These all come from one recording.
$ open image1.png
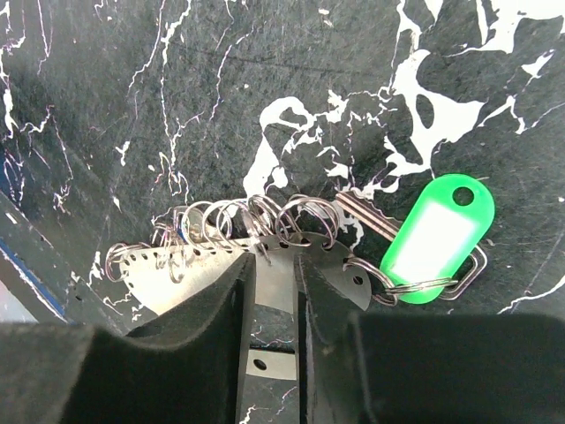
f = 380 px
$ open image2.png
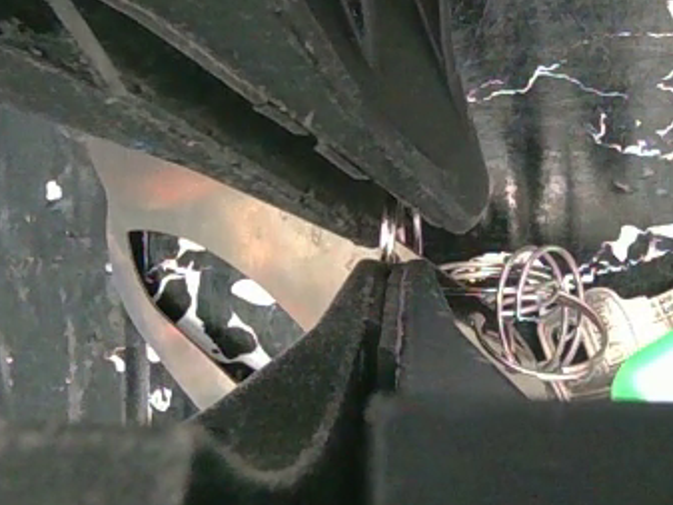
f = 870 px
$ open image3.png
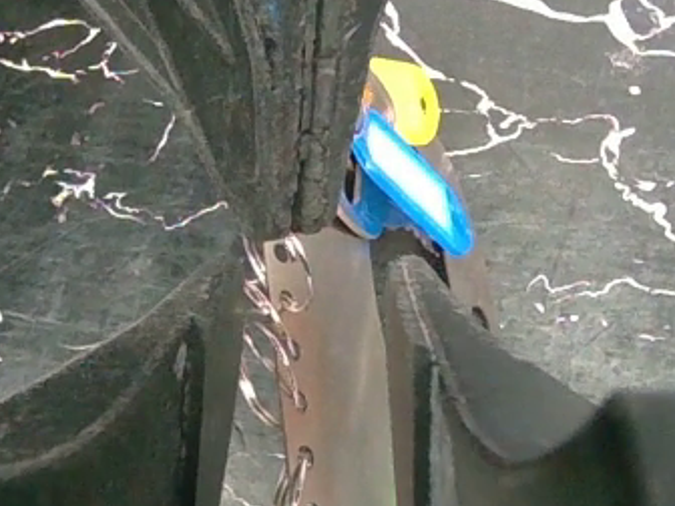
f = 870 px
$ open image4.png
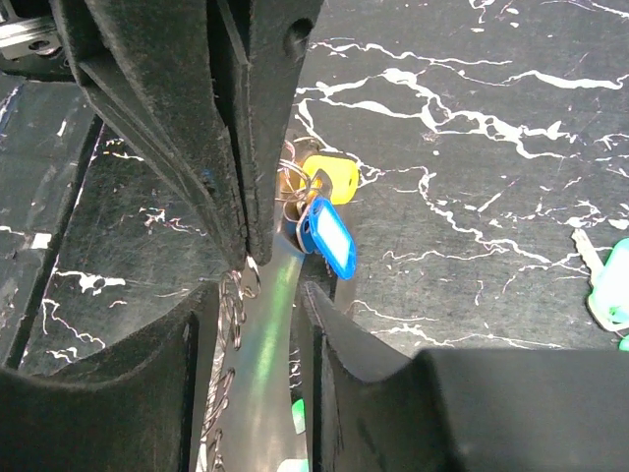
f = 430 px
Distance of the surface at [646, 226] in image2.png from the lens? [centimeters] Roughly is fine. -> 18 centimeters
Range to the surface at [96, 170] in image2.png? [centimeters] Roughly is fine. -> 23 centimeters
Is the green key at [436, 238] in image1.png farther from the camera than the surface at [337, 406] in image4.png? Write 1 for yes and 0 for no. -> 1
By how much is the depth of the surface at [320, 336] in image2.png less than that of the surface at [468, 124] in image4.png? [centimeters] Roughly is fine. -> 15 centimeters
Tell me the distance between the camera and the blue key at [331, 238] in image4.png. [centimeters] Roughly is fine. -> 19 centimeters
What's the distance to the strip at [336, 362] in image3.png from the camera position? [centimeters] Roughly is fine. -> 16 centimeters
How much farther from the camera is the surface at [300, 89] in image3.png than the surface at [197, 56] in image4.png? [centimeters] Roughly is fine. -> 5 centimeters
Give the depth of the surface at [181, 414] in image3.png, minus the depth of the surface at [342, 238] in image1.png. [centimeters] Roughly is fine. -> -4 centimeters
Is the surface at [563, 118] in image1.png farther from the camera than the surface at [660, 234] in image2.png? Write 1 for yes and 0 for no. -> 0
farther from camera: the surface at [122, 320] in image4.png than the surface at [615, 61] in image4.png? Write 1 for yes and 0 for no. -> 0
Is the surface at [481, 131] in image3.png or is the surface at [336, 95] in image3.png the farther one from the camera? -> The surface at [481, 131] in image3.png
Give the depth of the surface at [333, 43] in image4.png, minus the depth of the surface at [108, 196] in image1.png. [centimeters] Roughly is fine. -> 7 centimeters
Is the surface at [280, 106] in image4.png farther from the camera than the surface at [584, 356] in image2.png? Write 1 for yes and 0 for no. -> 0
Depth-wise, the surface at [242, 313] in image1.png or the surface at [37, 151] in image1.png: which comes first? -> The surface at [242, 313] in image1.png
